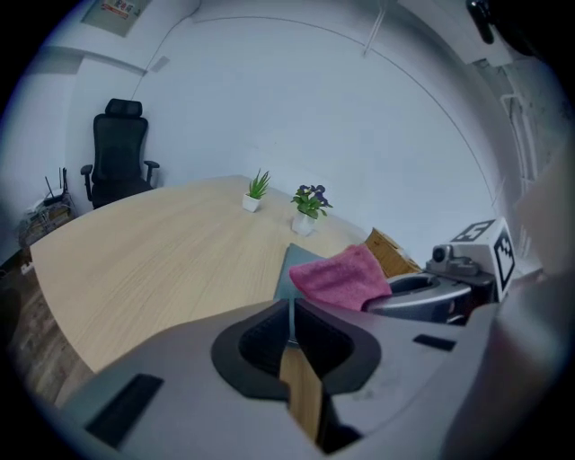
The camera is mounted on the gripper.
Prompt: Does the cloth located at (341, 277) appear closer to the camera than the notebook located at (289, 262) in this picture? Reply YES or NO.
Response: YES

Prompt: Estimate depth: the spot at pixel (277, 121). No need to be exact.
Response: 79 cm

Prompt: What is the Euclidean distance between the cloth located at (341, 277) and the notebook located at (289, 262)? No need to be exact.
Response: 16 cm

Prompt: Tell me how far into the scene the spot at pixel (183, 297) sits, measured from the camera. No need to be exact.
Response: 13 cm

